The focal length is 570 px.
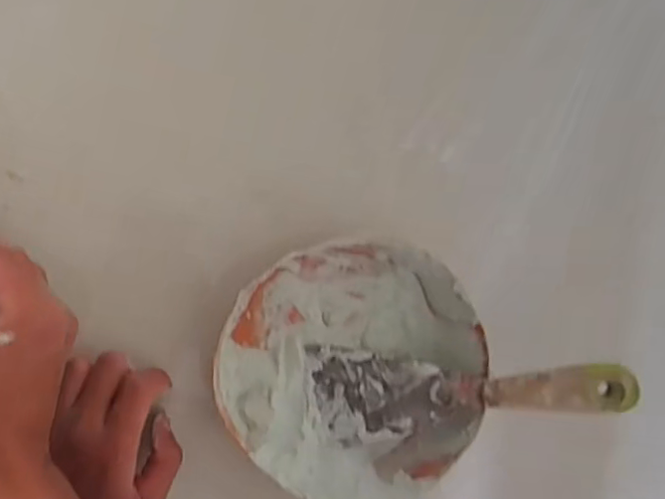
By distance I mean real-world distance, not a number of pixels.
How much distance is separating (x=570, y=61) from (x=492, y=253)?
170mm

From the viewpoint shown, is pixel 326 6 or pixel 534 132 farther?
pixel 534 132

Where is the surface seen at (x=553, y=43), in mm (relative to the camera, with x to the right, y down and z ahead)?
(172, -166, 495)

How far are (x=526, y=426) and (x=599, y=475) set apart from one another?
0.225 feet

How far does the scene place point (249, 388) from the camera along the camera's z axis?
1.262 ft

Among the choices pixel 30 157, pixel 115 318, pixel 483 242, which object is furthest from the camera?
pixel 483 242

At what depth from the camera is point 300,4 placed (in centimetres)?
42.2

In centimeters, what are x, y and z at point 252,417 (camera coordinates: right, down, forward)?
(-5.4, 11.2, 37.8)

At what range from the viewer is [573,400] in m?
0.381

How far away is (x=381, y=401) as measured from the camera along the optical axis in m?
0.396

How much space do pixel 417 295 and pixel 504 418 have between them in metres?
0.148

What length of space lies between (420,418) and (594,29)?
0.335 meters

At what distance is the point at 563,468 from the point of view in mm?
496

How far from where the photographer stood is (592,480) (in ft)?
1.636

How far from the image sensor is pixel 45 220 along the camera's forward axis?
1.230ft

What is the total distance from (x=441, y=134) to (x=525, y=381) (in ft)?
0.590

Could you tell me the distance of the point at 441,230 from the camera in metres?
0.446

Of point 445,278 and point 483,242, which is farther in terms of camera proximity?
point 483,242

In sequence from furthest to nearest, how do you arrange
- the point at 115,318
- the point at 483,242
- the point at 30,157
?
the point at 483,242, the point at 115,318, the point at 30,157

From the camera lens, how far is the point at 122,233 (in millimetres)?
407

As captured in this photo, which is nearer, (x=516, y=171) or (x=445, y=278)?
(x=445, y=278)

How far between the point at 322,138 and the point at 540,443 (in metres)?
0.301

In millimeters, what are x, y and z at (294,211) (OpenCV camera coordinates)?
(-31, -29, 437)
